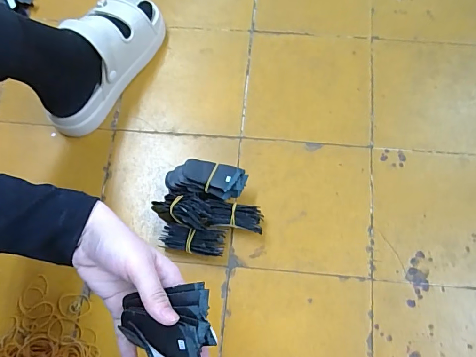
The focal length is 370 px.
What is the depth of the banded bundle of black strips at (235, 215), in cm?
51.9
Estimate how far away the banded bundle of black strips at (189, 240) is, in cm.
51.6
